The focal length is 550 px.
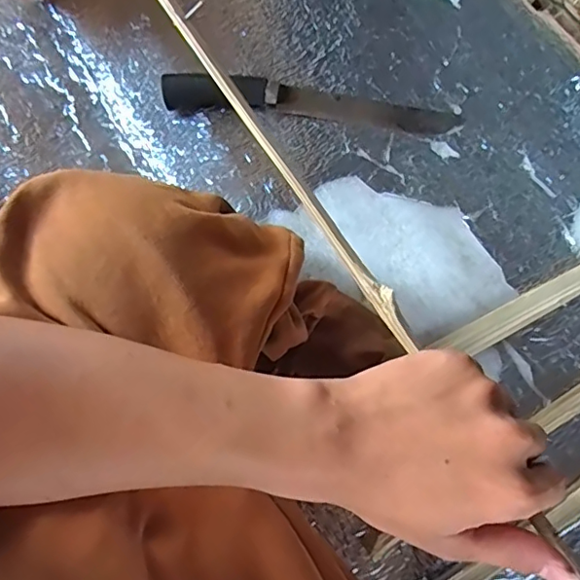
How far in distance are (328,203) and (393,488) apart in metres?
0.313

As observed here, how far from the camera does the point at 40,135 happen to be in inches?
22.25

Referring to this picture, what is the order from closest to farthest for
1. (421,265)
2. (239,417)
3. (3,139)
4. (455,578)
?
(239,417), (455,578), (421,265), (3,139)

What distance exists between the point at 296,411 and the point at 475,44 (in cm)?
50.5

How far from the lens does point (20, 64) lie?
0.589 m

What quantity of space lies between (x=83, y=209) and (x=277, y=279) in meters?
0.121

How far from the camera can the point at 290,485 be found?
257 millimetres

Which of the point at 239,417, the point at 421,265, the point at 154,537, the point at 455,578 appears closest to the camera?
the point at 239,417

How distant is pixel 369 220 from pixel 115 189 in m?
0.260

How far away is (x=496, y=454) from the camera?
0.784ft

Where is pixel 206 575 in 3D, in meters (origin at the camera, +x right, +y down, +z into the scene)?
(-0.046, 0.157, 0.300)

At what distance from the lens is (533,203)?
528mm

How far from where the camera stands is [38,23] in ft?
1.971

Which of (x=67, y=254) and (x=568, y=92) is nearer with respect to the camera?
(x=67, y=254)

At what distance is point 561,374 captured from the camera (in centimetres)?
48.7

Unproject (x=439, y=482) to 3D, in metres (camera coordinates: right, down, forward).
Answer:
(0.066, 0.085, 0.242)

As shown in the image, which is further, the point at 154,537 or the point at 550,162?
the point at 550,162

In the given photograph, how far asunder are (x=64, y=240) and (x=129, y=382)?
103 millimetres

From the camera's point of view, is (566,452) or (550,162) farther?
(550,162)

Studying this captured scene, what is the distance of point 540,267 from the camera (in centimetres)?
50.9

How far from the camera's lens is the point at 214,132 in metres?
0.543

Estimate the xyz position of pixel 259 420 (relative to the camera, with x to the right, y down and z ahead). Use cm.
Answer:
(-1.4, 6.0, 24.9)

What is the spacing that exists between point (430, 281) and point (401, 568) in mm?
248
